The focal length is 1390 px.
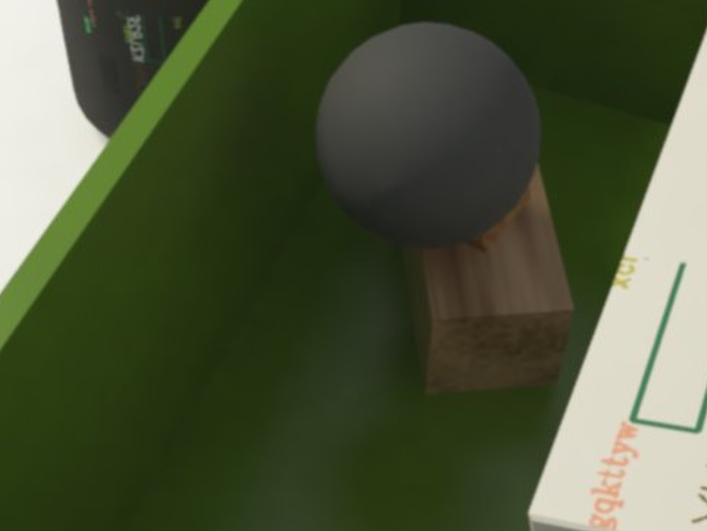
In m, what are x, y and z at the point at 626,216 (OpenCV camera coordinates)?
(0.089, -0.016, 0.451)

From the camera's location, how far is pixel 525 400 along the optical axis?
40.6 centimetres

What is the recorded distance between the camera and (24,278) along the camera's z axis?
0.927 ft

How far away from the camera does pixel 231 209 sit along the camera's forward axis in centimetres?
37.9

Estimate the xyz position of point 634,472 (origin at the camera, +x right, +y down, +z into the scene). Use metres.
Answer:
(0.050, 0.037, 0.247)

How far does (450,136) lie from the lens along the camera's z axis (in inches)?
12.69

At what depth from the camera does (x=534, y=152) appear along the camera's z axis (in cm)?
33.9

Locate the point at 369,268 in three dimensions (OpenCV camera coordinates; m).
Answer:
(0.005, 0.001, 0.436)

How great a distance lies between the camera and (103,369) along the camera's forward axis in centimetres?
32.6

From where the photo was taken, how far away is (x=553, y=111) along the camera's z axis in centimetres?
48.2

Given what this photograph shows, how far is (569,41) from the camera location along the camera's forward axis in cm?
46.8

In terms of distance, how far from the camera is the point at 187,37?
32.9 cm
